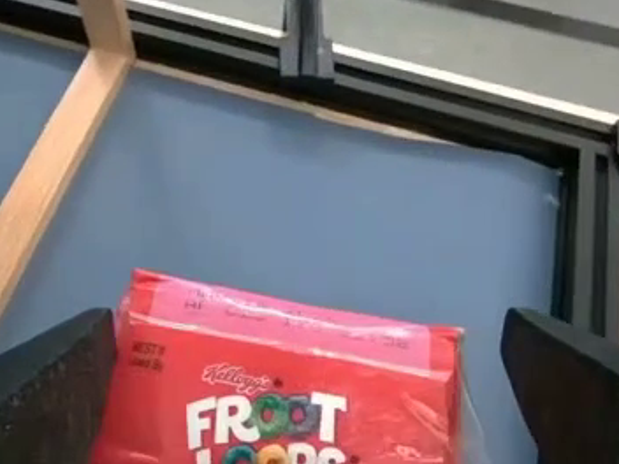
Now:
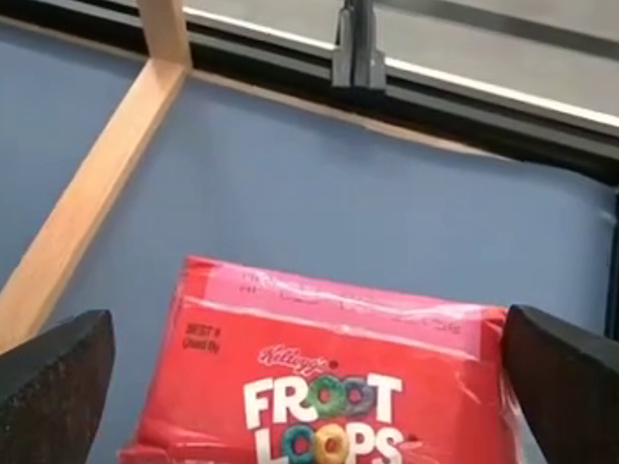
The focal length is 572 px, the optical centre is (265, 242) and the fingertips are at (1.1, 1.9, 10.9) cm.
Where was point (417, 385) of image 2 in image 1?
[362, 404]
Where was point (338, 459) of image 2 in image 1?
out of view
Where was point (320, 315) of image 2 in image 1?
[266, 332]
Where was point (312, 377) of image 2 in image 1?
[255, 395]
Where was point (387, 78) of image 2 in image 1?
[335, 66]
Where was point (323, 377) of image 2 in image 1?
[266, 396]
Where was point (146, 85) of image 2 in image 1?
[88, 77]
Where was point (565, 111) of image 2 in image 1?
[510, 96]
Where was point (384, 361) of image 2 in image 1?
[329, 379]
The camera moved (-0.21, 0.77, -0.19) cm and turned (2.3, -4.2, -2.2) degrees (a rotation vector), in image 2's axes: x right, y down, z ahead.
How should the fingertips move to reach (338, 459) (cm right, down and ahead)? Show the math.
In image 1: out of view, so can't triangulate
Estimated depth ≈ 10.0 cm
Right of the camera = (x - centre x) · depth / focal length = (338 - 265) · 10.0 / 572 = 1.3 cm
Down from the camera = (y - centre y) · depth / focal length = (459 - 242) · 10.0 / 572 = 3.8 cm
From the fingertips = (right, down, depth) - fingertips = (1.3, 3.8, 10.0) - (1.1, 1.9, 10.9) = (0.2, 1.9, -0.9) cm
Between the fingers? maybe
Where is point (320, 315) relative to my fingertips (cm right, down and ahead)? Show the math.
In image 1: (266, 332)
Lens distortion: small
With the camera's turn undone = (266, 332) rotated by (-2.3, 4.2, 2.2) degrees = (304, 357)
Disparity in y = 357 - 315 = 42 px
Pixels from centre = 357 - 242 = 115 px
Depth = (focal length · move down - pixels from centre · move ahead) / disparity = (572 · 0.77 - 115 · (-0.19)) / 42 = (440.44 - (-21.85)) / 42 = 462.29 / 42 = 11.0 cm
Right of the camera = (x - centre x) · depth / focal length = (320 - 265) · 11.0 / 572 = 1.1 cm
Down from the camera = (y - centre y) · depth / focal length = (315 - 242) · 11.0 / 572 = 1.4 cm
From the fingertips = (right, down, depth) - fingertips = (1.1, 1.4, 11.0) - (1.1, 1.9, 10.9) = (0.0, -0.5, 0.1) cm
Between the fingers? yes
